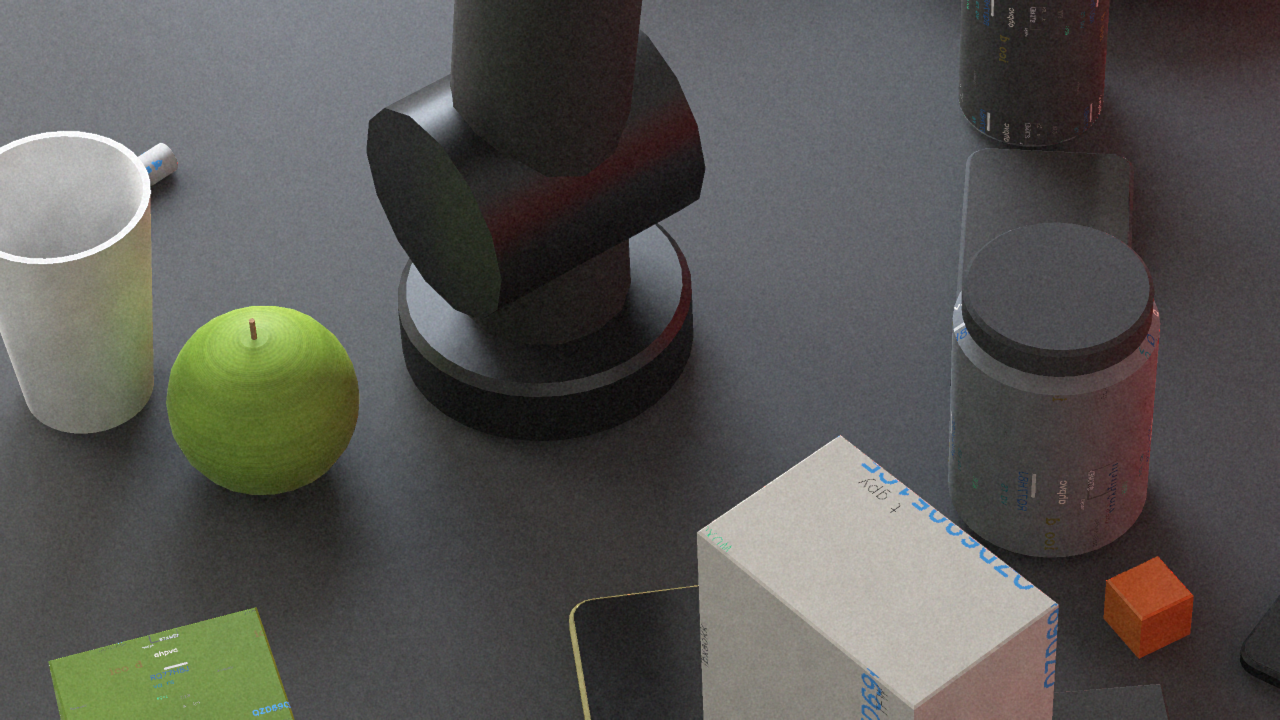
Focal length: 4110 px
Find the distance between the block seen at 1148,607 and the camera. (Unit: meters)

Approx. 1.64 meters.

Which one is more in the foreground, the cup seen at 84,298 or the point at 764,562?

The point at 764,562.

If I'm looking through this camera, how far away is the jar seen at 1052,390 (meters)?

Approx. 1.62 meters.

